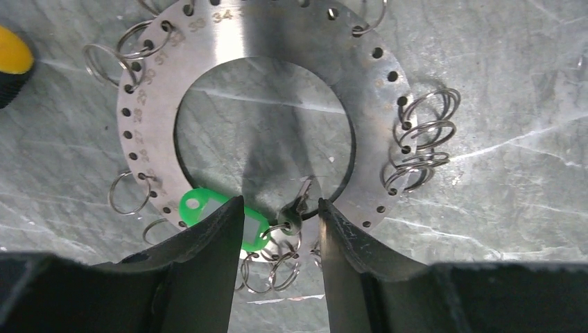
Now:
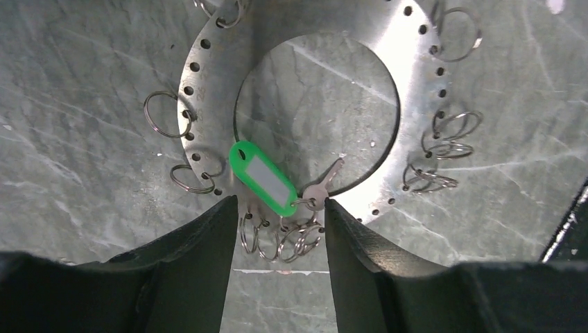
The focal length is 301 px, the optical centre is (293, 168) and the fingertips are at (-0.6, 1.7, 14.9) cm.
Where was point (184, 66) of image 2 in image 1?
[120, 137]
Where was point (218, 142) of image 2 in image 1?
[179, 194]
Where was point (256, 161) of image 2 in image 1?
[213, 204]
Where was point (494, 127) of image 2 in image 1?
[484, 97]
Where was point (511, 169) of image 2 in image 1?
[536, 140]
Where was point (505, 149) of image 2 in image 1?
[515, 119]
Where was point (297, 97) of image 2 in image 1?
[230, 137]
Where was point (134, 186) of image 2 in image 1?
[133, 248]
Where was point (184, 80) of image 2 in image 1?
[126, 149]
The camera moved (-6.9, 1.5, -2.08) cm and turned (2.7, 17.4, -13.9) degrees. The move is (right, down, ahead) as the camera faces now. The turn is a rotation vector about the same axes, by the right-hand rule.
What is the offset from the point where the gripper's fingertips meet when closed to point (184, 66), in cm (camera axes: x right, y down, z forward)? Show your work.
Match in image 1: (120, 137)
Lens distortion: small
Corrected for the turn = (120, 137) rotated by (-2.7, -17.4, 13.9) degrees = (-14, 81)
Shift in x = -14 − 184 = -198 px
Pixels from centre = -14 − 293 = -307 px
Depth = (focal length × move right − pixels from centre × move ahead) ÷ shift = (301 × (-6.9) − (-307) × (-2.08)) ÷ (-198) = (-2076.9 − 638.56) ÷ (-198) = -2715.46 ÷ (-198) = 13.7 cm
Right of the camera = (x − centre x) × depth ÷ focal length = (184 − 293) × 13.7 ÷ 301 = -5.0 cm
Down from the camera = (y − centre y) × depth ÷ focal length = (66 − 168) × 13.7 ÷ 301 = -4.6 cm
Offset = (right, down, depth) − fingertips = (-5.0, -4.6, 13.7) − (-0.6, 1.7, 14.9) = (-4.4, -6.3, -1.2) cm
Is that point where the fingertips would close? no
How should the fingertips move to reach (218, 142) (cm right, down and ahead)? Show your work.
Match in image 1: (179, 194)
Lens distortion: small
Corrected for the turn = (179, 194) rotated by (-2.7, -17.4, 13.9) degrees = (51, 168)
Shift in x = 51 − 218 = -167 px
Pixels from centre = 51 − 293 = -242 px
Depth = (focal length × move right − pixels from centre × move ahead) ÷ shift = (301 × (-6.9) − (-242) × (-2.08)) ÷ (-167) = (-2076.9 − 503.36) ÷ (-167) = -2580.26 ÷ (-167) = 15.5 cm
Right of the camera = (x − centre x) × depth ÷ focal length = (218 − 293) × 15.5 ÷ 301 = -3.9 cm
Down from the camera = (y − centre y) × depth ÷ focal length = (142 − 168) × 15.5 ÷ 301 = -1.3 cm
Offset = (right, down, depth) − fingertips = (-3.9, -1.3, 15.5) − (-0.6, 1.7, 14.9) = (-3.3, -3.0, 0.6) cm
Is that point where the fingertips would close? no
